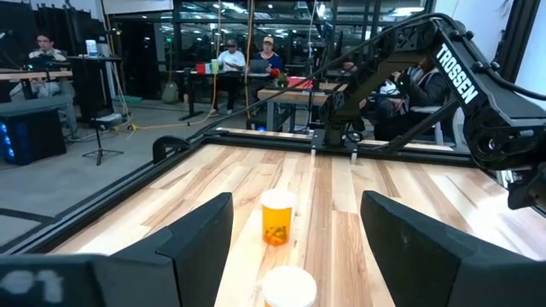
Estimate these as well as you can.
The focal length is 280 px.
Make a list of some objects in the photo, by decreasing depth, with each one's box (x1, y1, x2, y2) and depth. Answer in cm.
- backpack: [161, 81, 179, 104]; 436.7 cm
- laptop: [250, 60, 270, 73]; 344.9 cm
- black stool: [82, 119, 124, 166]; 287.7 cm
- black computer tower: [0, 110, 67, 165]; 267.4 cm
- wooden desk: [53, 145, 546, 307]; 40.1 cm
- white cup: [262, 266, 317, 307]; 22.9 cm

